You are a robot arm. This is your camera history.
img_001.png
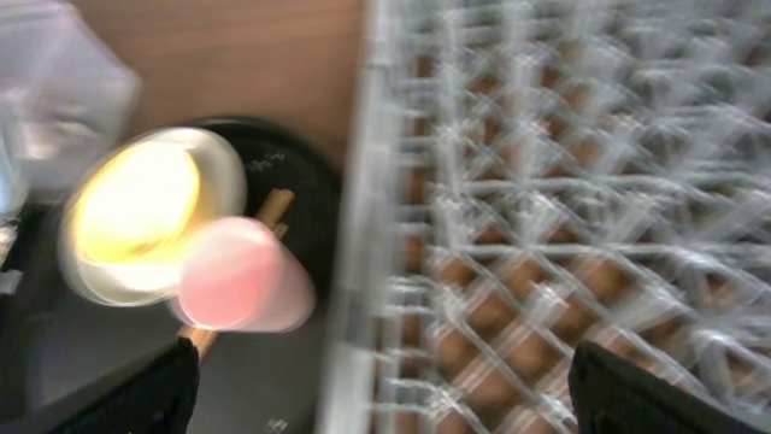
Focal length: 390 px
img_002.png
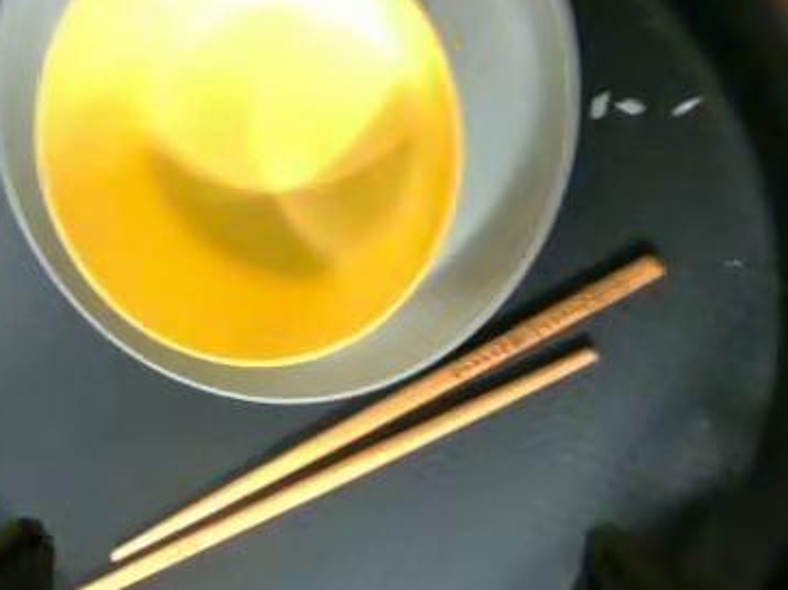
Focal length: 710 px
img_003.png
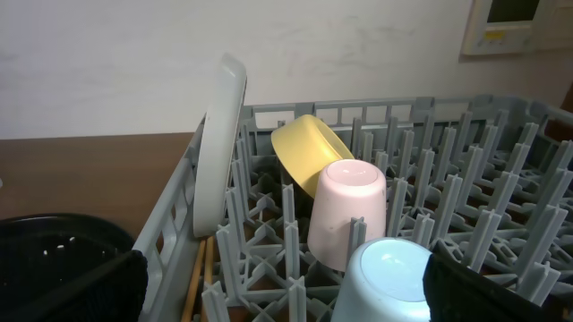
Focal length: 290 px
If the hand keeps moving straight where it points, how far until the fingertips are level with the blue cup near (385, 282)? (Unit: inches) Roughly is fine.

2 inches

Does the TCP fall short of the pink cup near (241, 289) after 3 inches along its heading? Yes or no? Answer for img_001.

yes

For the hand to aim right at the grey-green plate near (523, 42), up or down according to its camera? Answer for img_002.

up

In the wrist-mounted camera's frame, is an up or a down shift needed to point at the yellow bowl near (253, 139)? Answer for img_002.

up

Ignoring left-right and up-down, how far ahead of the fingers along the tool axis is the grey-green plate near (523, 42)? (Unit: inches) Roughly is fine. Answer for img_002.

5 inches

